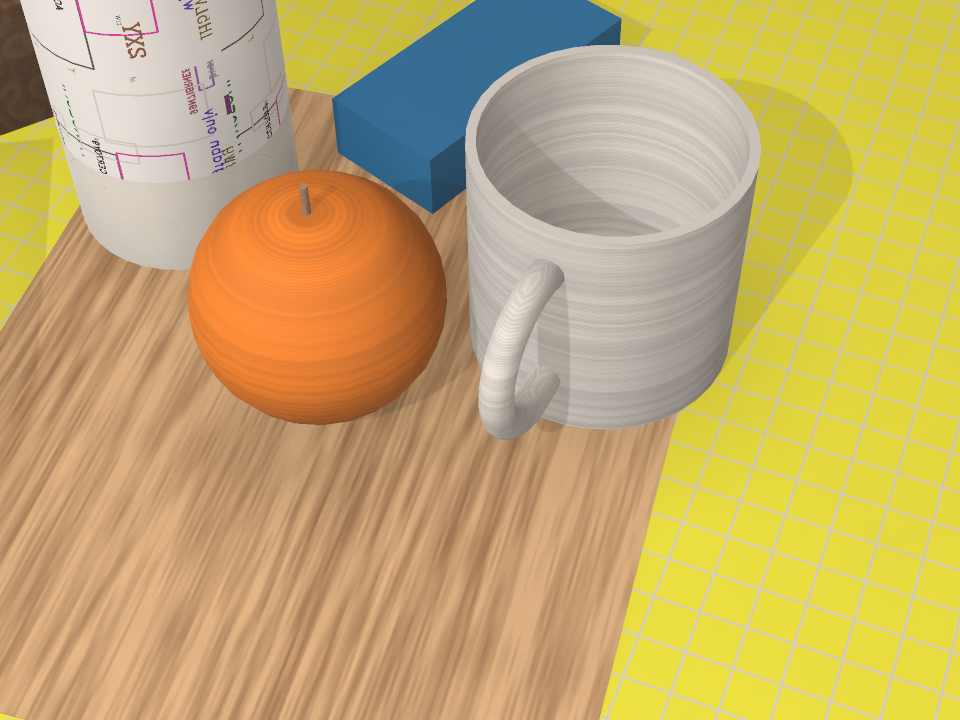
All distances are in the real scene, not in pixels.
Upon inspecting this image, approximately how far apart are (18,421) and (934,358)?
11.30 inches

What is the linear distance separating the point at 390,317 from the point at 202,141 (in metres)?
0.095

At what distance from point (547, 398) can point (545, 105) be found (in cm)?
9.1

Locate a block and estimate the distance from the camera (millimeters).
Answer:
(444, 85), 543 millimeters

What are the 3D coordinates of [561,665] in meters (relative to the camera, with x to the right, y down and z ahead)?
(0.022, 0.083, 0.426)

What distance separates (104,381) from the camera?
0.492 meters

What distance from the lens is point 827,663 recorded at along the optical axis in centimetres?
42.6

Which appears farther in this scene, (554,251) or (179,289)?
(179,289)

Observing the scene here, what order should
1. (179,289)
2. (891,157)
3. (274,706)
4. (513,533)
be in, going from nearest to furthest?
(274,706) → (513,533) → (179,289) → (891,157)

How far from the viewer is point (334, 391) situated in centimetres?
44.1

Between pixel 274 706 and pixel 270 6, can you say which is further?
pixel 270 6

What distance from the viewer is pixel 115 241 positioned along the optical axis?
20.52 inches

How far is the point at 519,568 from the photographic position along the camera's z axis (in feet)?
1.463

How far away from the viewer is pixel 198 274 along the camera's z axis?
44.7cm

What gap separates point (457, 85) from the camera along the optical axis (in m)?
0.543

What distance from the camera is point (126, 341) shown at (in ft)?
1.650

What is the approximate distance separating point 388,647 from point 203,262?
121 mm

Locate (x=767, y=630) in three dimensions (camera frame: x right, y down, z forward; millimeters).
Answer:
(80, 75, 432)
